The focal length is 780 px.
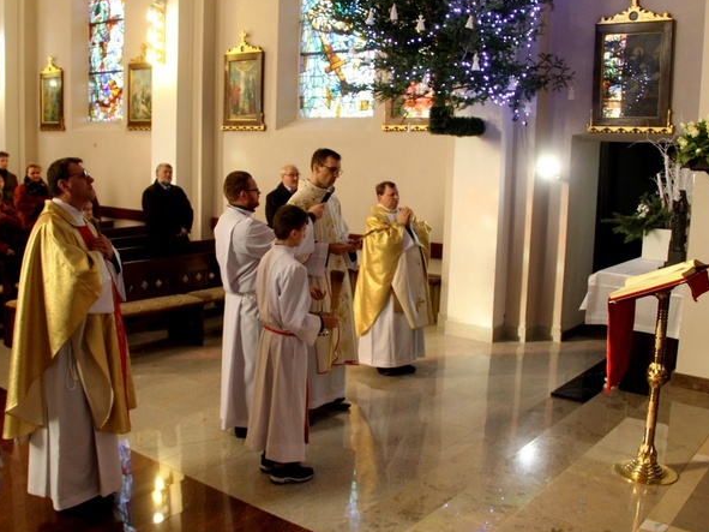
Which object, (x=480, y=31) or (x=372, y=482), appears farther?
(x=480, y=31)

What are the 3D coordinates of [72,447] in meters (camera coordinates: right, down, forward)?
(-1.44, 0.93, 3.99)

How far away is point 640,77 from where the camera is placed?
7739mm

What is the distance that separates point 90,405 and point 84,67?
1181cm

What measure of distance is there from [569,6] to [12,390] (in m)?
6.67

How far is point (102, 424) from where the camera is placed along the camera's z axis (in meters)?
4.01

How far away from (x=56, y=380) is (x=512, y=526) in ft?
7.83

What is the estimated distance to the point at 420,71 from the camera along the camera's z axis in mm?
7258

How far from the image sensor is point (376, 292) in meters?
7.02

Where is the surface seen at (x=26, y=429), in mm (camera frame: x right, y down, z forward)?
(-1647, 820, 3920)

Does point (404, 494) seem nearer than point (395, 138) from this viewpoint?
Yes

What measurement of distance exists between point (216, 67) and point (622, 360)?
8.58 m

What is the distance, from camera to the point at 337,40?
10.6m

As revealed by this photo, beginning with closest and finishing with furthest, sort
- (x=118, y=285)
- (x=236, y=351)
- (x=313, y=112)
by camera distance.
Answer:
(x=118, y=285) < (x=236, y=351) < (x=313, y=112)

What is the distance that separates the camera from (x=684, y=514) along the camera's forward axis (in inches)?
157

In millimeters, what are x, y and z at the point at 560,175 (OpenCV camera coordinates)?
(2192, -957, 8338)

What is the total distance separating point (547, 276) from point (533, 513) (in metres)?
4.95

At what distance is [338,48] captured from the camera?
10.5 metres

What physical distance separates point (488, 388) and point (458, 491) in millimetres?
2240

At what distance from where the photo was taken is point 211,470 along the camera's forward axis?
4.82 metres

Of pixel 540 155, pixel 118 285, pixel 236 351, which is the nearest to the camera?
pixel 118 285

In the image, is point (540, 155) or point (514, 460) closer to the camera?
point (514, 460)

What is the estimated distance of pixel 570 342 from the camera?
852 centimetres
